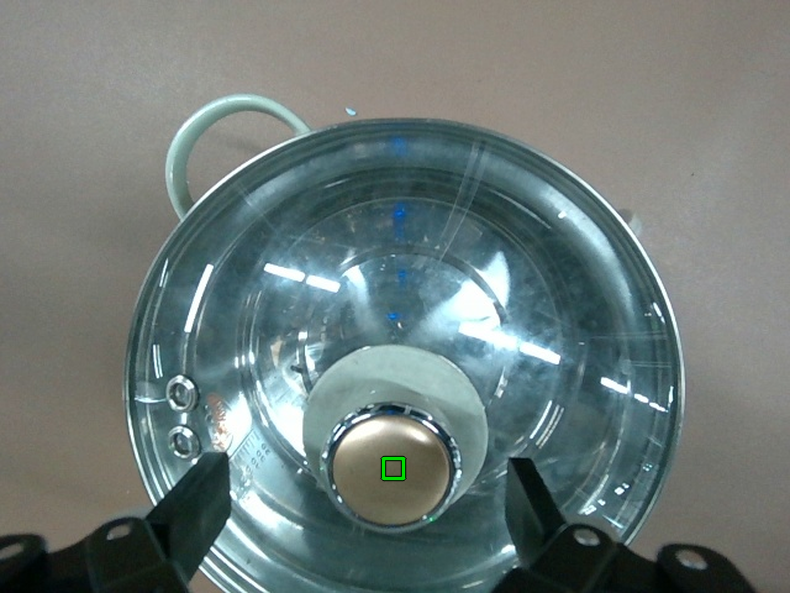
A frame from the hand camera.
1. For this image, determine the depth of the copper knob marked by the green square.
0.148 meters
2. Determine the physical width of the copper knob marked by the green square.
0.036 meters
